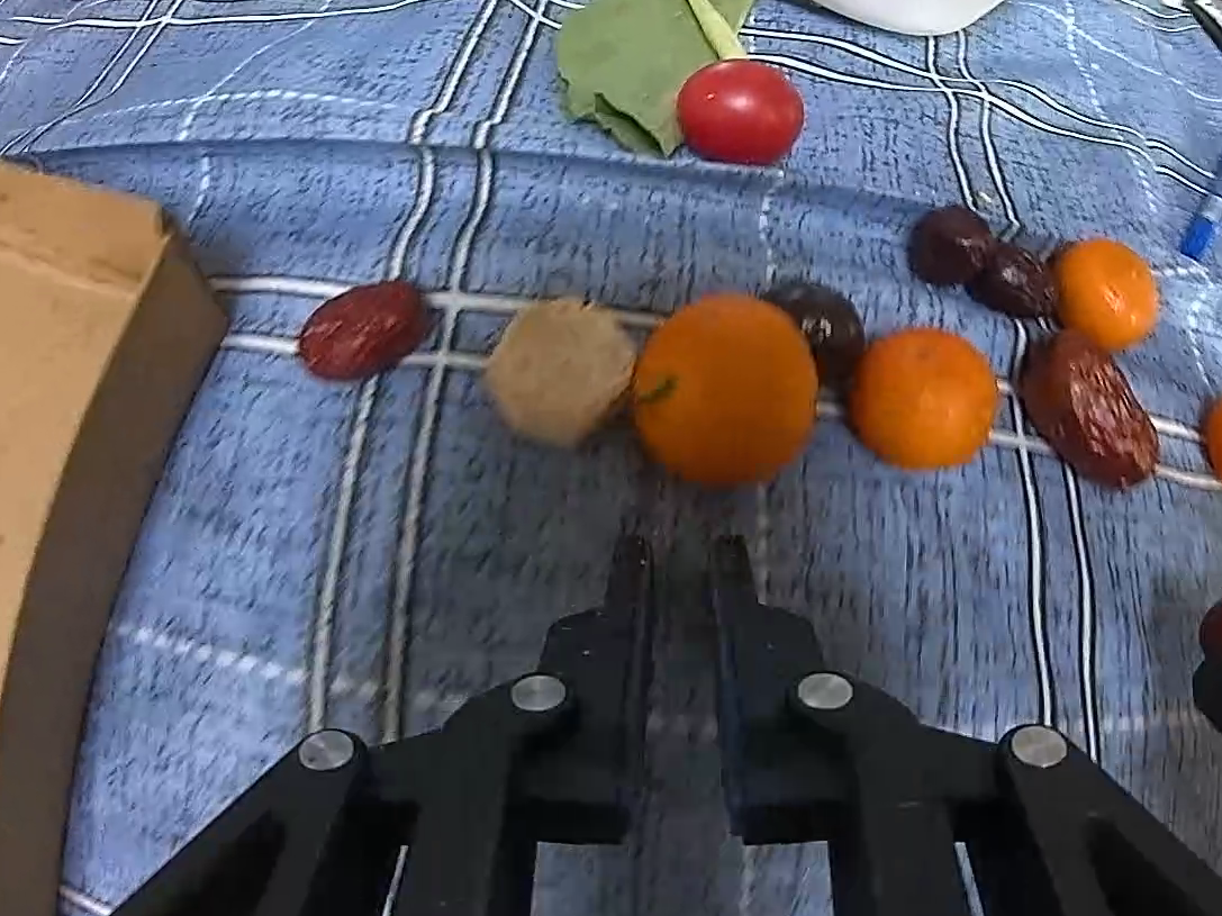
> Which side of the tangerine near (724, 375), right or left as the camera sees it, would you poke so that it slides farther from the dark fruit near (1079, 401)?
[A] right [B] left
[A] right
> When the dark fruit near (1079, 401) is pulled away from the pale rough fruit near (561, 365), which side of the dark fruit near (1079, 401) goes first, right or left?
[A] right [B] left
[A] right
